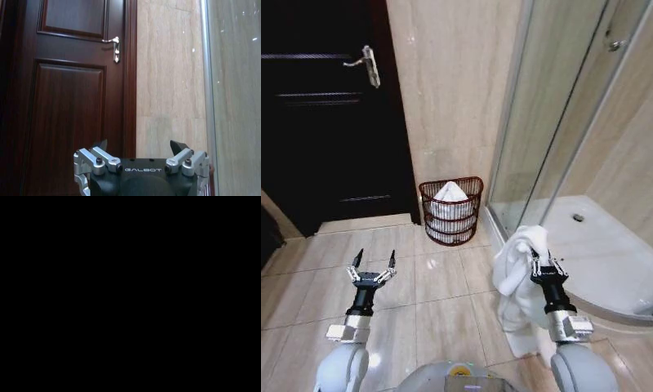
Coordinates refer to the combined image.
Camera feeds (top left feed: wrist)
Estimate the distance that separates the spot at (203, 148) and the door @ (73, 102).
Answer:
~0.860 m
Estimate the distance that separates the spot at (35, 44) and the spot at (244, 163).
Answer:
~1.454 m
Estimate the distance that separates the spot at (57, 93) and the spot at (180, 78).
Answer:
~0.806 m
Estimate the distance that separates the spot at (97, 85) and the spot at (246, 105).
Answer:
~1.018 m
